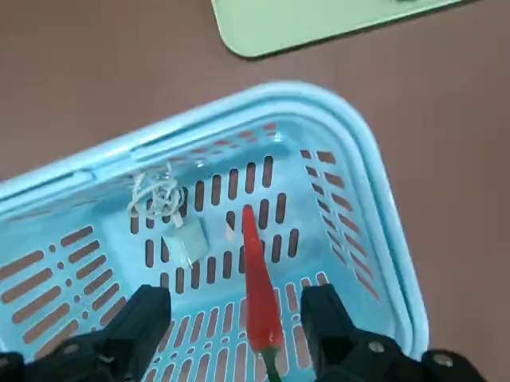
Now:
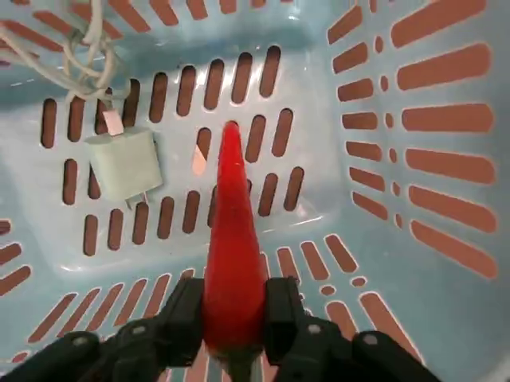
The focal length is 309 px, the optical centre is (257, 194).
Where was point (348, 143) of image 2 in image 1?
[322, 215]
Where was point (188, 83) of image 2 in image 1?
[217, 185]
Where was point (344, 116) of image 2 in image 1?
[318, 199]
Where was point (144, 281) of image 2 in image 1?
[202, 313]
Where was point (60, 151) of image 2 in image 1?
[142, 235]
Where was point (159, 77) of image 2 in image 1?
[199, 184]
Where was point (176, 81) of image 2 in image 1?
[209, 185]
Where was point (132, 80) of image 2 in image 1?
[183, 188]
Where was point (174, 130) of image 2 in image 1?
[211, 215]
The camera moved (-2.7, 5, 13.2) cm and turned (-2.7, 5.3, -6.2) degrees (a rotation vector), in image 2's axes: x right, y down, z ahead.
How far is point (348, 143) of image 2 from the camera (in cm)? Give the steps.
In image 1: (322, 215)
Lens distortion: small
With the camera's turn undone = (322, 215) rotated by (2.7, -5.3, 6.2) degrees = (291, 205)
Parallax in y = 205 - 143 = 62 px
Pixels from centre = 205 - 194 = 11 px
Depth = (focal length × move down - pixels from centre × move ahead) / parallax = (309 × 5 - 11 × 13.2) / 62 = (1545 - 145.2) / 62 = 1399.8 / 62 = 22.6 cm
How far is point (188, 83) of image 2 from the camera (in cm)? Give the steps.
In image 1: (217, 185)
Lens distortion: small
With the camera's turn undone = (217, 185) rotated by (2.7, -5.3, 6.2) degrees = (189, 164)
Parallax in y = 164 - 83 = 81 px
Pixels from centre = 164 - 194 = -30 px
Depth = (focal length × move down - pixels from centre × move ahead) / parallax = (309 × 5 - (-30) × 13.2) / 81 = (1545 - (-396)) / 81 = 1941 / 81 = 24.0 cm
